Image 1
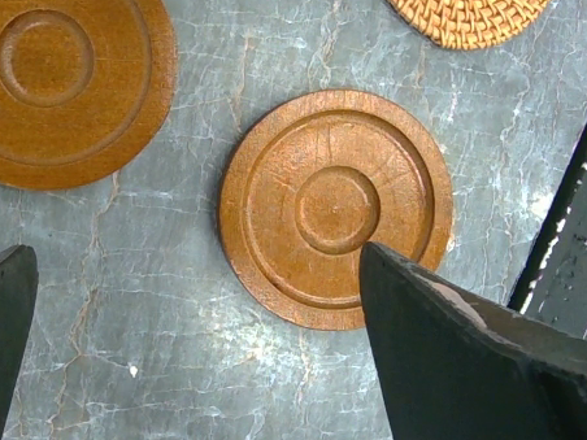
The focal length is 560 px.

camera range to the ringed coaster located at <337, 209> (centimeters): 26.5
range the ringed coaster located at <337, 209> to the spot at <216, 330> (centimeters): 7.9
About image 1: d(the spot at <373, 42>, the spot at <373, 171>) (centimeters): 6.1
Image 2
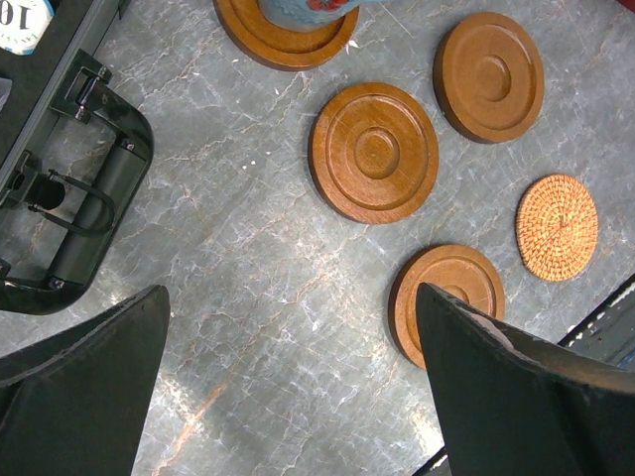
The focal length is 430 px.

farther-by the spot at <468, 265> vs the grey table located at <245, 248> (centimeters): 6.0
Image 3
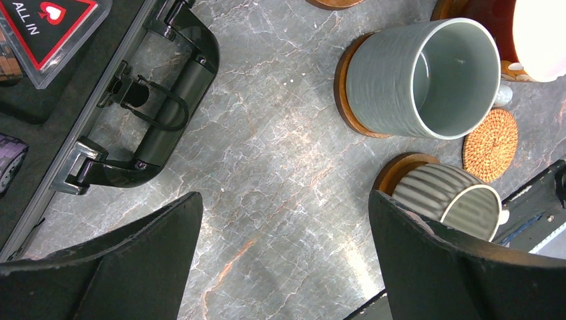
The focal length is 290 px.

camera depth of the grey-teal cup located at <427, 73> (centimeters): 30.0
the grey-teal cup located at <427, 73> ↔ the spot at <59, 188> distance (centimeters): 33.4
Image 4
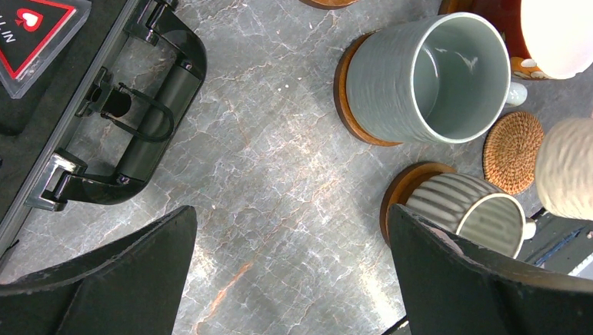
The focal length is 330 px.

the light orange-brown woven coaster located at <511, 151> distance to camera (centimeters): 39.0
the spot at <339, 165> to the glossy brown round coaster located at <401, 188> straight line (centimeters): 7.1
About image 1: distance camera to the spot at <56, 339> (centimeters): 24.0
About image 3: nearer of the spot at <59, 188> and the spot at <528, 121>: spot at <59, 188>
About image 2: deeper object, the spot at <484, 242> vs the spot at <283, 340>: spot at <484, 242>
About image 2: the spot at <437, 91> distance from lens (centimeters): 36.1
